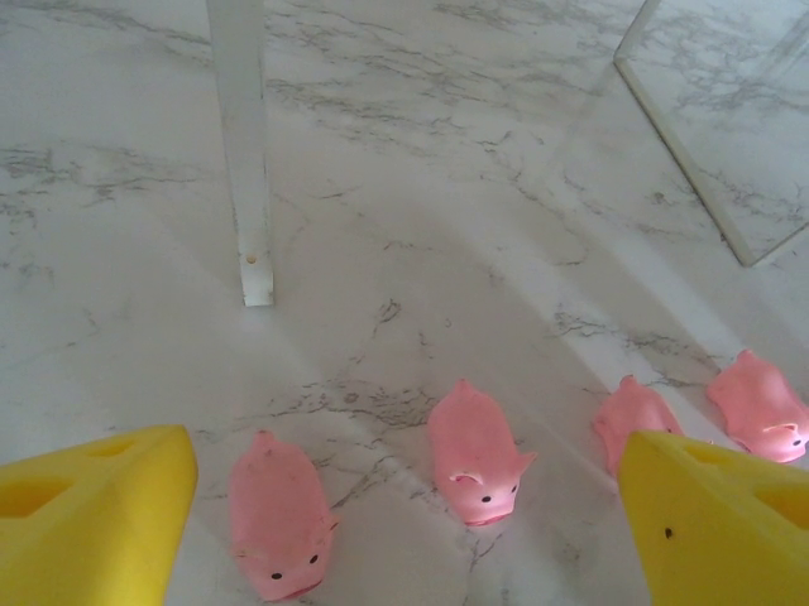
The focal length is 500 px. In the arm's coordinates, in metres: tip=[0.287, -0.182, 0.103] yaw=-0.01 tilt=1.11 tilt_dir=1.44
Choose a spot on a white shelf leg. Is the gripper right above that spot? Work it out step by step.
White shelf leg: at (237, 19)
Where the gripper would land: (345, 529)
Offset right in the image ≈ -0.048 m
Offset up in the image ≈ 0.085 m
Image right, in the arm's axes = (cos(yaw), sin(yaw)) = (cos(-0.01), sin(-0.01)) = (1.000, -0.010)
Image up, in the arm's axes = (-sin(yaw), cos(yaw)) = (0.010, 1.000)
Move = offset right · image right + offset up · image up = -0.048 · (1.000, -0.010) + 0.085 · (0.010, 1.000) = (-0.047, 0.085) m
Goal = tip + move = (0.287, -0.182) + (-0.047, 0.085) = (0.240, -0.097) m
Distance to move = √((-0.047)² + 0.085²) = 0.097 m
Lined up (within 0.02 m)? 0.097 ≥ 0.02, so no
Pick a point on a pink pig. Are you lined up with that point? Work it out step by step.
Pink pig: at (282, 520)
Where the gripper would land: (345, 529)
Offset right in the image ≈ -0.022 m
Offset up in the image ≈ -0.002 m
Image right, in the arm's axes = (cos(yaw), sin(yaw)) = (cos(-0.01), sin(-0.01)) = (1.000, -0.010)
Image up, in the arm's axes = (-sin(yaw), cos(yaw)) = (0.010, 1.000)
Move = offset right · image right + offset up · image up = -0.022 · (1.000, -0.010) + (-0.002) · (0.010, 1.000) = (-0.022, -0.002) m
Goal = tip + move = (0.287, -0.182) + (-0.022, -0.002) = (0.265, -0.184) m
Distance to move = √((-0.022)² + (-0.002)²) = 0.022 m
Lined up (within 0.02 m)? 0.022 ≥ 0.02, so no
